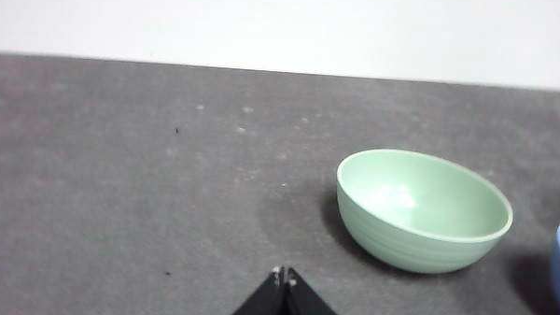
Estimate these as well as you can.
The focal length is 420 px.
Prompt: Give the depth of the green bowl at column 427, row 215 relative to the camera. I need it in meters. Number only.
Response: 0.388

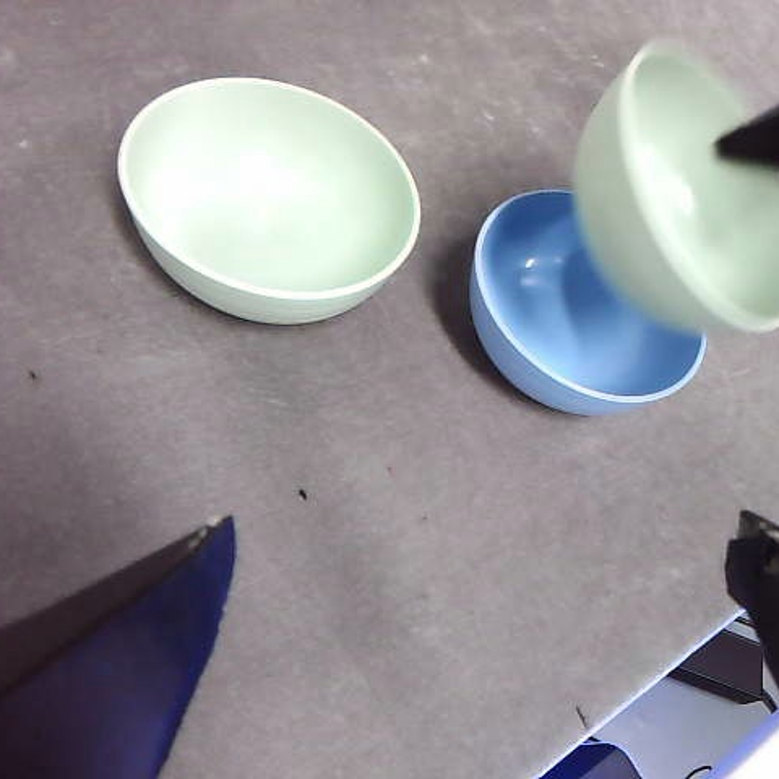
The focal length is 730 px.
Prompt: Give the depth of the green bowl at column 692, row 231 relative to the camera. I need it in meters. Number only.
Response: 0.403

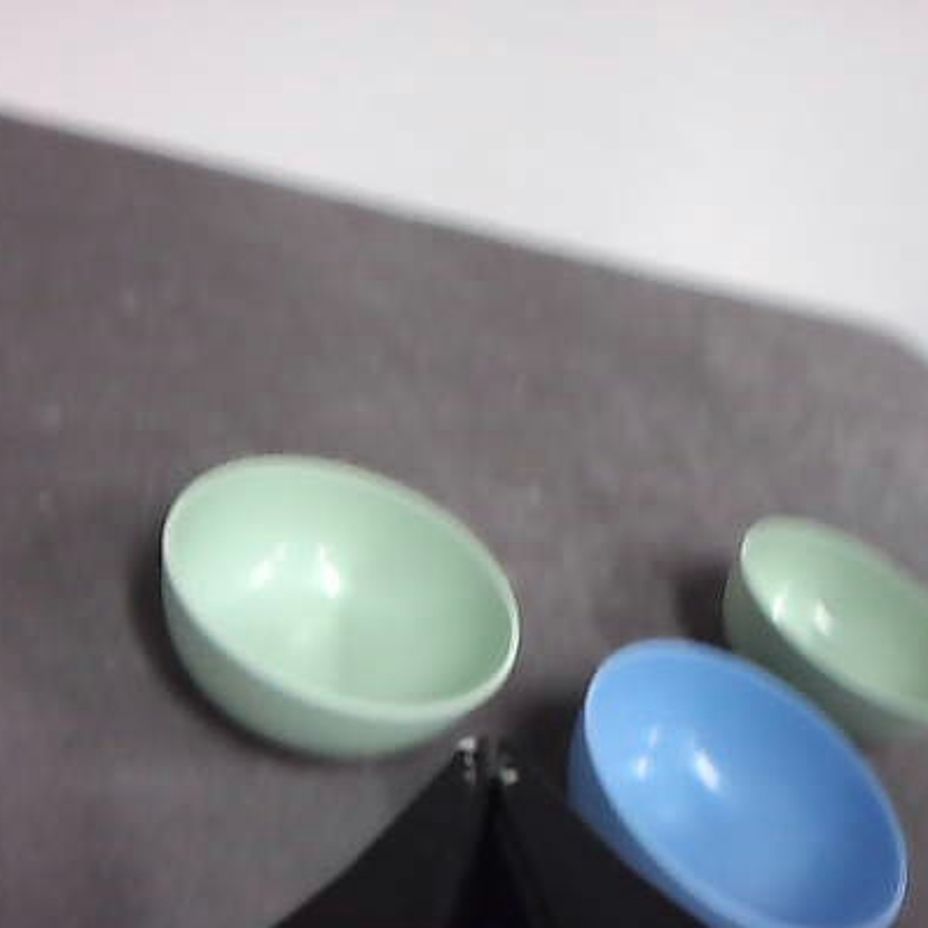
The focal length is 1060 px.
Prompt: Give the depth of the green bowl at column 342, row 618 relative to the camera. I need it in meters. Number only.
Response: 0.445

